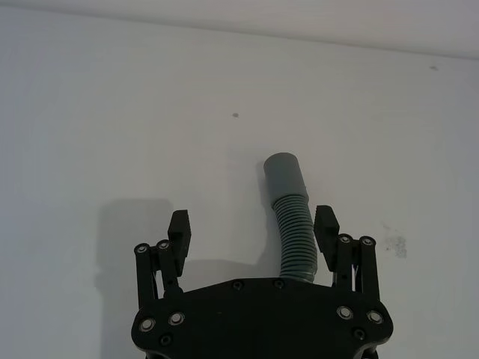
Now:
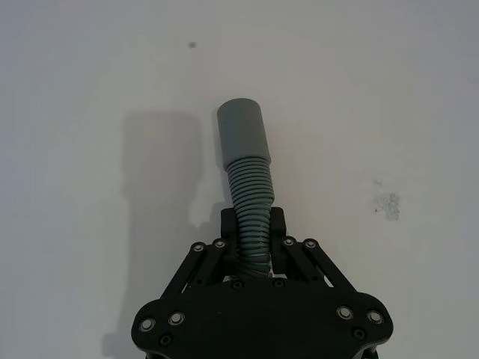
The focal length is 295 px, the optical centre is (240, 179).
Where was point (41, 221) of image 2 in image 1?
[106, 234]
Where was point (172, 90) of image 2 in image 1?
[220, 143]
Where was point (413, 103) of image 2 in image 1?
[409, 170]
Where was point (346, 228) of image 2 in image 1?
hidden
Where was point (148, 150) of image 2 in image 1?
[200, 186]
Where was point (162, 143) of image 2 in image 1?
[211, 182]
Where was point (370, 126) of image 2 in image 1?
[377, 184]
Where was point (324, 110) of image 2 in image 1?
[340, 169]
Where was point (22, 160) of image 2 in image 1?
[94, 184]
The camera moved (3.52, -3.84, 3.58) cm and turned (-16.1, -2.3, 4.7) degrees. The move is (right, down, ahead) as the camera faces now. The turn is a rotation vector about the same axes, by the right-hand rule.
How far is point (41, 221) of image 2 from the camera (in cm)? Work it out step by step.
Same point in image 1: (106, 234)
Lens distortion: small
Without the rotation = (106, 234) rotated by (16.1, 2.3, -4.7) degrees = (124, 160)
Parallax in x = 124 - 41 = 83 px
Pixels from centre = 124 - 240 = -116 px
Depth = (focal length · move right - pixels from centre · move ahead) / parallax = (295 · 3.52 - (-116) · 3.58) / 83 = (1038.4 - (-415.28)) / 83 = 1453.68 / 83 = 17.5 cm
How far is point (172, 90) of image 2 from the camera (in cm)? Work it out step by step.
Same point in image 1: (220, 143)
Lens distortion: small
Without the rotation = (220, 143) rotated by (16.1, 2.3, -4.7) degrees = (224, 55)
Parallax in x = 224 - 172 = 52 px
Pixels from centre = 224 - 240 = -16 px
Depth = (focal length · move right - pixels from centre · move ahead) / parallax = (295 · 3.52 - (-16) · 3.58) / 52 = (1038.4 - (-57.28)) / 52 = 1095.68 / 52 = 21.1 cm
